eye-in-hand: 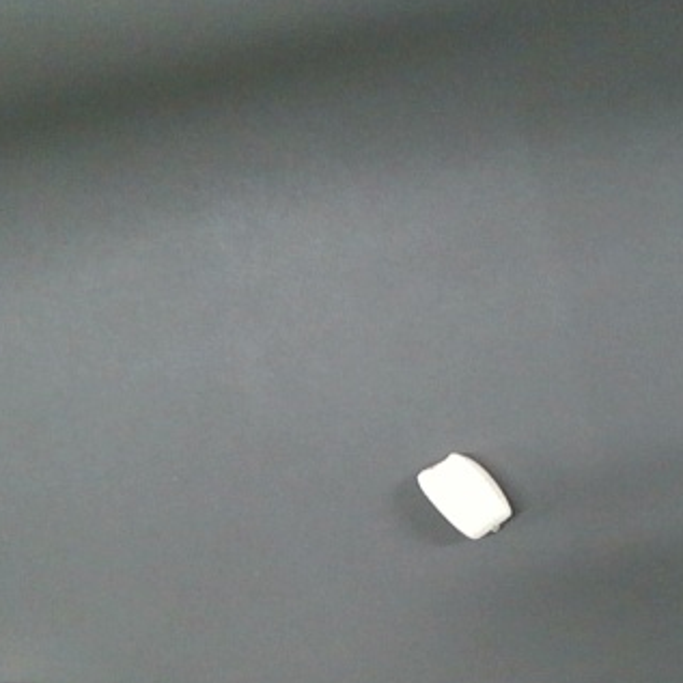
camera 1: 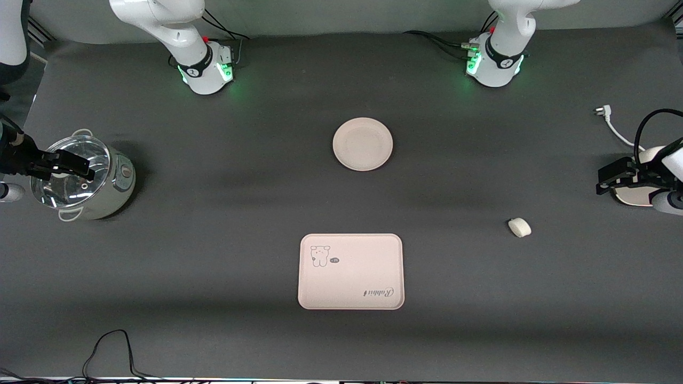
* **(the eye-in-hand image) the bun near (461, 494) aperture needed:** 4 centimetres
